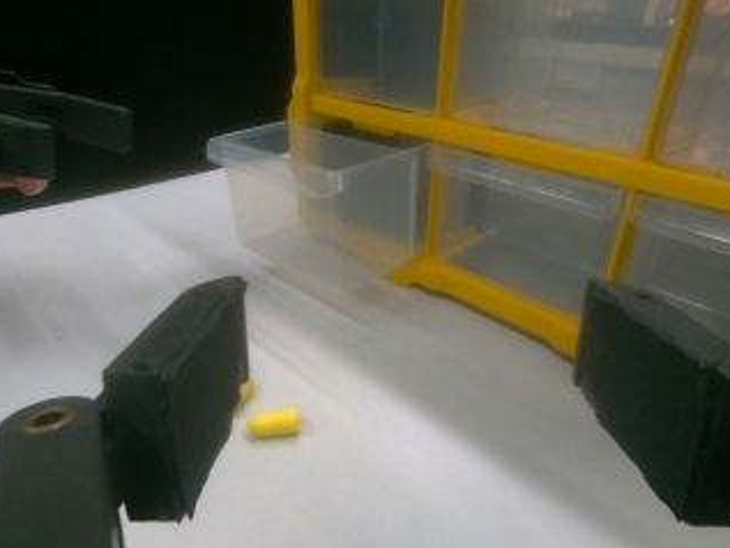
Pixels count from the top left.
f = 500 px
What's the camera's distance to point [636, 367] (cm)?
8.1 cm
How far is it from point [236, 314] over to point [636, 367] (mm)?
68 mm
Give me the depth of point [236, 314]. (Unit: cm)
8.9 cm
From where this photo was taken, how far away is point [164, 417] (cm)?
6.5 cm
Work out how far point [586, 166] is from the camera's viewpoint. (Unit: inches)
9.7 in
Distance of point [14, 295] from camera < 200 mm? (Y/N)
N
